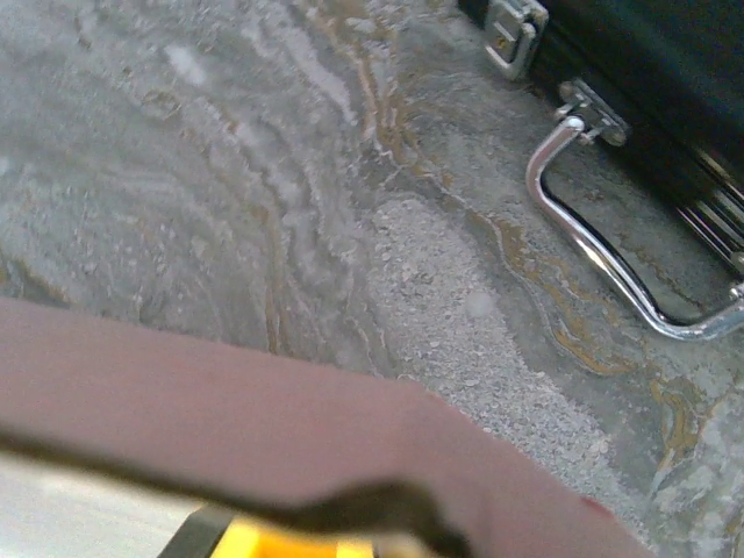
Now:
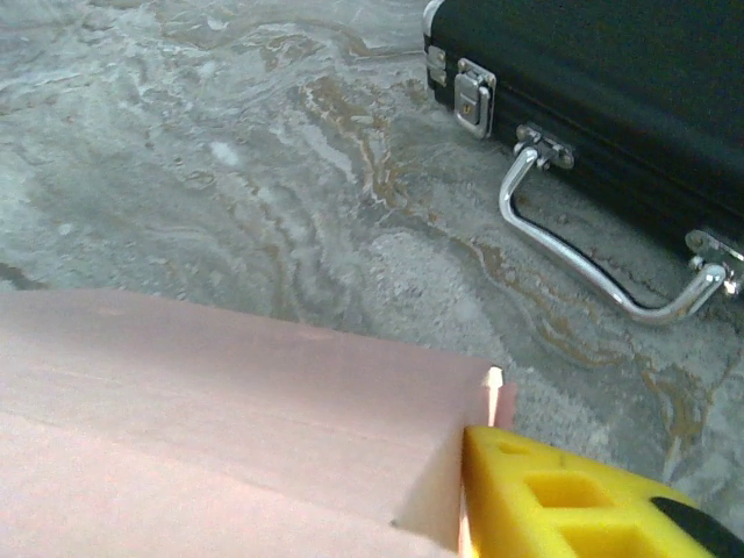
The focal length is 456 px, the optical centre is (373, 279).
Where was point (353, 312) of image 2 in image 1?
[358, 298]
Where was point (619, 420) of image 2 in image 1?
[620, 430]
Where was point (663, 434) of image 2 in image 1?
[659, 445]
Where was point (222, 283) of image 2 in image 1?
[207, 253]
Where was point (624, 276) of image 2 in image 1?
[651, 272]
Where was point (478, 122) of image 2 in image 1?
[512, 60]
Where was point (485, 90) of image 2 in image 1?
[530, 27]
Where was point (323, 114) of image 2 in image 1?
[310, 12]
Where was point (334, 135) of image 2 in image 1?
[325, 48]
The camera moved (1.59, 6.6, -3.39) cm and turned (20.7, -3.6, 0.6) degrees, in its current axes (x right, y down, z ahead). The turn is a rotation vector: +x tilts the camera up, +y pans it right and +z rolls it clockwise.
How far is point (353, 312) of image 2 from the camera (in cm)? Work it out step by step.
Match in image 1: (358, 298)
Lens distortion: small
Corrected for the turn = (358, 298) rotated by (-20.7, 3.6, -0.6) degrees = (388, 473)
Disparity in y = 473 − 312 = 161 px
Pixels from centre = 473 − 279 = 194 px
Depth = (focal length × move down − pixels from centre × move ahead) / disparity = (456 × 6.6 − 194 × (-3.39)) / 161 = (3009.6 − (-657.66)) / 161 = 3667.26 / 161 = 22.8 cm
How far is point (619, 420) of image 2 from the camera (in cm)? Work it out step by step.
Match in image 1: (620, 430)
Lens distortion: small
Corrected for the turn = (620, 430) rotated by (-20.7, 3.6, -0.6) degrees = (724, 658)
Disparity in y = 658 − 420 = 238 px
Pixels from centre = 658 − 279 = 379 px
Depth = (focal length × move down − pixels from centre × move ahead) / disparity = (456 × 6.6 − 379 × (-3.39)) / 238 = (3009.6 − (-1284.81)) / 238 = 4294.41 / 238 = 18.0 cm
